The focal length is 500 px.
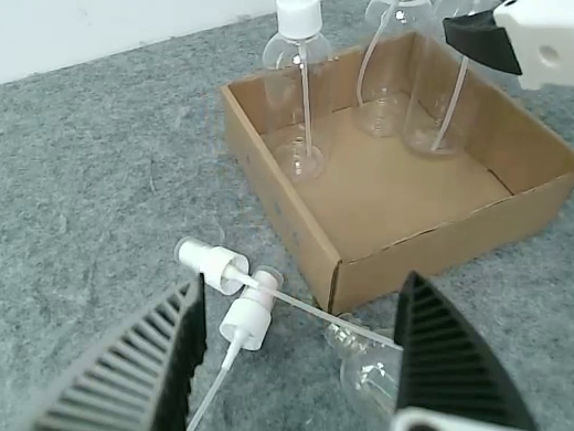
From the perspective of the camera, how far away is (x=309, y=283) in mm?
274

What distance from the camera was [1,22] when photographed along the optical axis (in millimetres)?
388

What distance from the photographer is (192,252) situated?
0.28 metres

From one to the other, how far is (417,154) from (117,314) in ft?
0.72

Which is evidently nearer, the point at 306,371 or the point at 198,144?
the point at 306,371

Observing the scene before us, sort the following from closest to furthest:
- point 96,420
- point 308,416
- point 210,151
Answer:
point 96,420 < point 308,416 < point 210,151

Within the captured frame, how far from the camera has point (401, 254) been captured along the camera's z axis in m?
0.26

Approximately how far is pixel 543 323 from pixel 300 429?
0.435 ft

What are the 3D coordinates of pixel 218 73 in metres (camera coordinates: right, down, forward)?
(-0.056, -0.115, 0.399)

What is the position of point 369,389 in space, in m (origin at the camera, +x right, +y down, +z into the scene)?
(0.039, 0.082, 0.239)

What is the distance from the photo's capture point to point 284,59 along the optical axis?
261mm

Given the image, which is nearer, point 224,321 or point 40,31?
point 224,321

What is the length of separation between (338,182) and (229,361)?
14.5 cm

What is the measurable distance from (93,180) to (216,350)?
15.3 cm

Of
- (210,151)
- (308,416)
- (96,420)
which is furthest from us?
(210,151)

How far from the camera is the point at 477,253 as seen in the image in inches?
11.37

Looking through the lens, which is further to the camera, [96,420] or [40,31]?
[40,31]

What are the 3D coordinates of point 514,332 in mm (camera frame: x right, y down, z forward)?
(114, 58, 258)

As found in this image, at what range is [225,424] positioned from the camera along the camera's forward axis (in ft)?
0.76

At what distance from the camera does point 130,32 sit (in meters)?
0.43

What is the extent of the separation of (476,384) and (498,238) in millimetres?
210

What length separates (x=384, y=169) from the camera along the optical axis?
339 millimetres

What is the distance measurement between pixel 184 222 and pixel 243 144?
0.199ft
